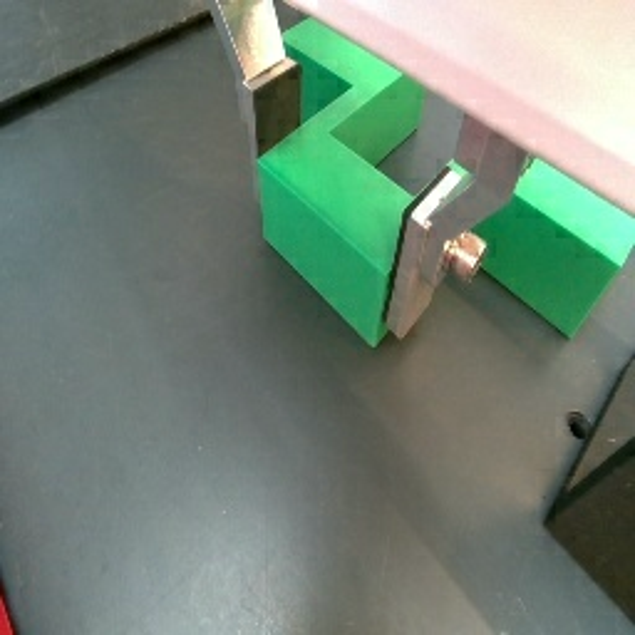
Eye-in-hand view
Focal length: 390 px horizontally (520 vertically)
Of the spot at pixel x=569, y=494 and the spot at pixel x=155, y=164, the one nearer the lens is the spot at pixel x=569, y=494.
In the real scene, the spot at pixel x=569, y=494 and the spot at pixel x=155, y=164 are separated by 19.4 cm, point to point.
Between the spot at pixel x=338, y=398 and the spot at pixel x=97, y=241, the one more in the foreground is the spot at pixel x=338, y=398.
